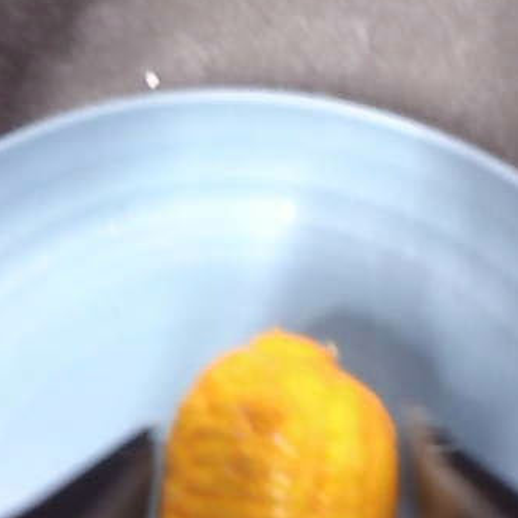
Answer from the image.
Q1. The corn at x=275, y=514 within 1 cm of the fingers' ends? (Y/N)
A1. N

